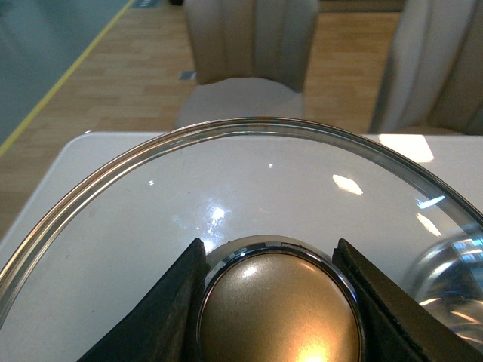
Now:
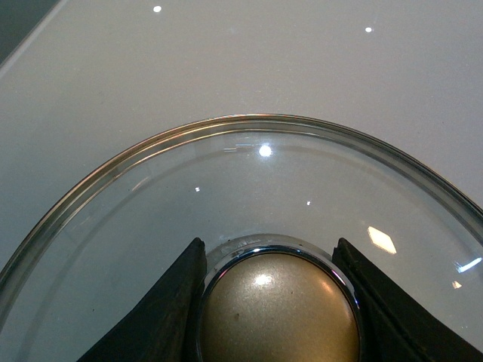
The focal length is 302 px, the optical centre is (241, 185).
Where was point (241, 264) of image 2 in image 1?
moved
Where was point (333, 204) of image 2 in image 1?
out of view
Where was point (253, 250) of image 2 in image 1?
moved
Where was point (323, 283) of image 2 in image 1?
moved
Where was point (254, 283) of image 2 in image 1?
moved
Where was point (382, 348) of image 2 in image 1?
on the gripper
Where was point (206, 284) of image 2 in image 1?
on the gripper
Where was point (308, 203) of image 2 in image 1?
out of view
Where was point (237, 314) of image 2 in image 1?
moved
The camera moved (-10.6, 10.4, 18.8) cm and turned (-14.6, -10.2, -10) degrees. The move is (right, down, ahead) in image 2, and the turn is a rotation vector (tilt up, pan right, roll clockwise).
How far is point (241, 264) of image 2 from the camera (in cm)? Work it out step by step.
In image 1: it moved, so can't triangulate
Estimated depth ≈ 8.0 cm
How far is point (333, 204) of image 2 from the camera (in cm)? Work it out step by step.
In image 1: out of view, so can't triangulate
Estimated depth ≈ 16.1 cm
